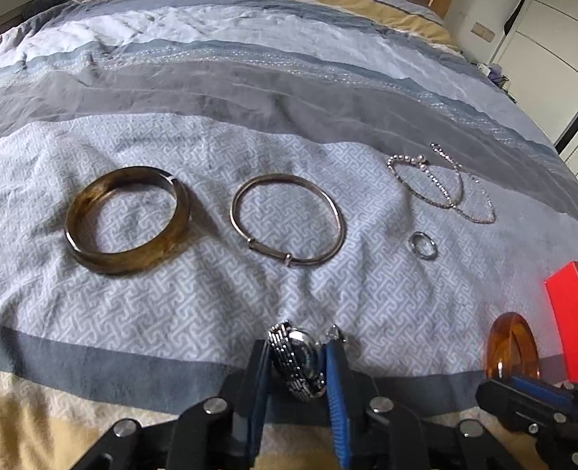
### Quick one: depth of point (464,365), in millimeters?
142 millimeters

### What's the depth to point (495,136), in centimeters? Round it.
38 centimeters

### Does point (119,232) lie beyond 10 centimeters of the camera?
yes

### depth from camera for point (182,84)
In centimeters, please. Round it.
26 centimeters

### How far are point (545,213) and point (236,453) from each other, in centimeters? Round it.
39 centimeters

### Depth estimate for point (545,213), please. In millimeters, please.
264 millimeters

